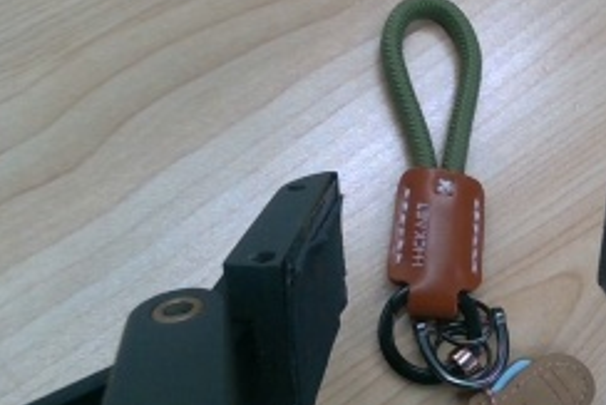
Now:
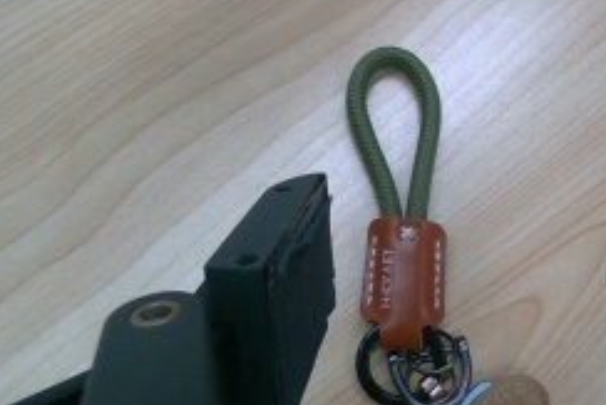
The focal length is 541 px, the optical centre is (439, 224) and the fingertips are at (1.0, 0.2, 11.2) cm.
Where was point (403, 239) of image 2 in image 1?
[440, 193]
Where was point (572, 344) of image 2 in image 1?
out of view
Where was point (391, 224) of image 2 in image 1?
[427, 175]
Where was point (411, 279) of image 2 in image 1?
[447, 236]
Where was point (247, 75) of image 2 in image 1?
[271, 10]
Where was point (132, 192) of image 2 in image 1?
[131, 120]
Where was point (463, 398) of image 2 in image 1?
[499, 375]
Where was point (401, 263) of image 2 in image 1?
[437, 219]
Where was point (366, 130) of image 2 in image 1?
[401, 76]
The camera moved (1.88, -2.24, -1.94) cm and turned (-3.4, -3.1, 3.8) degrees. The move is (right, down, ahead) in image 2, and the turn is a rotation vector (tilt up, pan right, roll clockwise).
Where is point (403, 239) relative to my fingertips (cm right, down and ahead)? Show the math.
Match in image 1: (440, 193)
Lens distortion: small
With the camera's turn undone = (440, 193) rotated by (3.4, 3.1, -3.8) degrees = (466, 160)
Disparity in y = 160 - 239 = -79 px
Pixels from centre = 160 - 224 = -64 px
Depth = (focal length · move down - pixels from centre · move ahead) / disparity = (541 · (-2.24) - (-64) · (-1.94)) / (-79) = (-1211.84 - 124.16) / (-79) = -1336 / (-79) = 16.9 cm
Right of the camera = (x - centre x) · depth / focal length = (403 - 439) · 16.9 / 541 = -1.1 cm
Down from the camera = (y - centre y) · depth / focal length = (239 - 224) · 16.9 / 541 = 0.5 cm
Offset = (right, down, depth) - fingertips = (-1.1, 0.5, 16.9) - (1.0, 0.2, 11.2) = (-2.1, 0.3, 5.7) cm
If I closed now, would that point be between the fingertips? no
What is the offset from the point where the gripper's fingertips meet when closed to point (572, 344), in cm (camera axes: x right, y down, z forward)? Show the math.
Match in image 1: out of view, so can't triangulate
Depth ≈ 17.8 cm
Right of the camera = (x - centre x) · depth / focal length = (572 - 439) · 17.8 / 541 = 4.4 cm
Down from the camera = (y - centre y) · depth / focal length = (344 - 224) · 17.8 / 541 = 3.9 cm
Offset = (right, down, depth) - fingertips = (4.4, 3.9, 17.8) - (1.0, 0.2, 11.2) = (3.4, 3.7, 6.6) cm
If I closed now, would that point be between the fingertips? no
